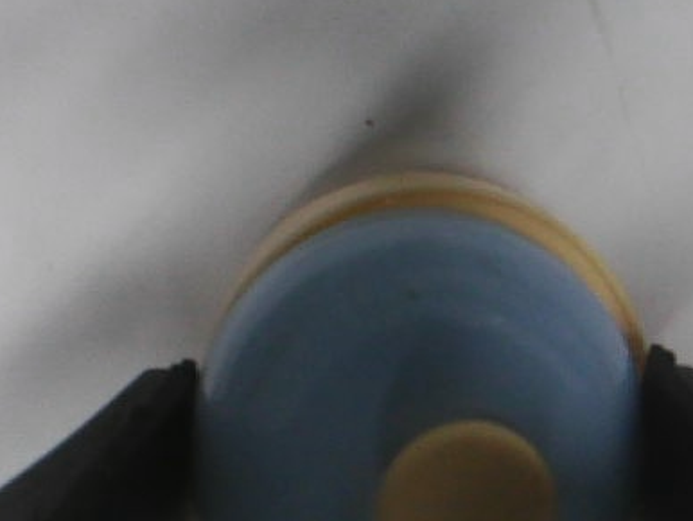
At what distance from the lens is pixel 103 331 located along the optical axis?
0.152 meters

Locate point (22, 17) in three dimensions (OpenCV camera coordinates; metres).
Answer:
(-0.052, -0.039, 0.145)

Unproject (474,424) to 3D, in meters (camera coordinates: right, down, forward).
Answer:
(0.013, 0.017, 0.092)

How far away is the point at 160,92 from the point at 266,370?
0.066 m

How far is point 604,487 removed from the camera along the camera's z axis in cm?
9.9

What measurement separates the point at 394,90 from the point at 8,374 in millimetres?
81

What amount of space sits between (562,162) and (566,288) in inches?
2.11

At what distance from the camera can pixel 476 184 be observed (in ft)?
0.482

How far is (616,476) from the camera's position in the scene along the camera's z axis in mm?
101

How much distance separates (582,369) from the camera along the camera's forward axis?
0.099 meters

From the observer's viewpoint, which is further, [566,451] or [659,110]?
[659,110]

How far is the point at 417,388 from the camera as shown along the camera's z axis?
94 mm

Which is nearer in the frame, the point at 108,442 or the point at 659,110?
the point at 108,442

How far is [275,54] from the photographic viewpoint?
147mm

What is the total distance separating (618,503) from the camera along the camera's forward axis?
0.334 ft

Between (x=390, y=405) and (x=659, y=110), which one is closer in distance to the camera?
(x=390, y=405)

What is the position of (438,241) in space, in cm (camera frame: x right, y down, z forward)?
(1.1, -0.2, 10.0)

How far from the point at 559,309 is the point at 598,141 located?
0.060 metres

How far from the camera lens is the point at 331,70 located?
0.147 metres

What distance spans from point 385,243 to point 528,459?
28 millimetres
